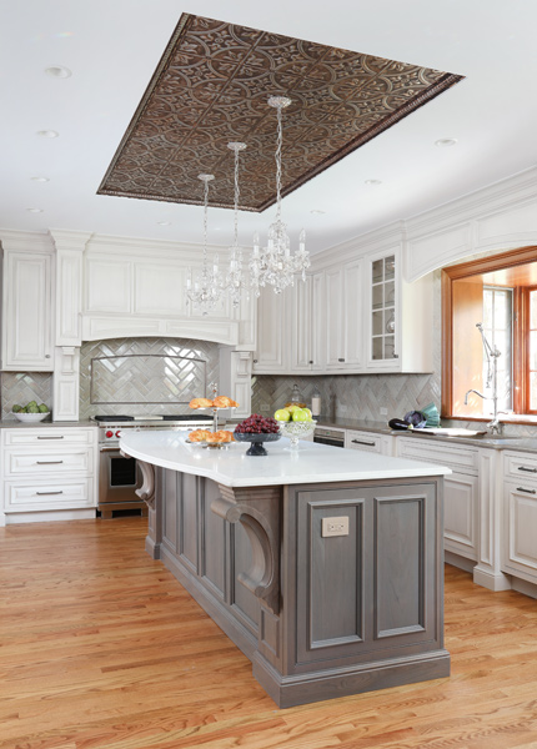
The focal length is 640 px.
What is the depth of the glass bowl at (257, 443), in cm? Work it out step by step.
Edges: (233, 436), (281, 437)
True size ≈ 23.6 cm
Size in the image = √((281 - 233)² + (437 - 436)²) = 48 px
Depth = focal length × true size / size in the image = 640 × 23.6 / 48 = 314.7 cm
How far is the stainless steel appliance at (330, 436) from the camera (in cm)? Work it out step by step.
Edges: (313, 434), (344, 438)
True size ≈ 28.9 cm
Size in the image = √((344 - 313)² + (438 - 434)²) = 31 px
Depth = focal length × true size / size in the image = 640 × 28.9 / 31 = 596.6 cm
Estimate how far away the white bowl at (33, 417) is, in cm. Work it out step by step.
Edges: (13, 414), (50, 414)
True size ≈ 33.7 cm
Size in the image = 50 - 13 = 37 px
Depth = focal length × true size / size in the image = 640 × 33.7 / 37 = 582.9 cm
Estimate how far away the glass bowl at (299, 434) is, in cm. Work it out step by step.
Edges: (279, 425), (315, 425)
True size ≈ 18.6 cm
Size in the image = 315 - 279 = 36 px
Depth = focal length × true size / size in the image = 640 × 18.6 / 36 = 330.7 cm
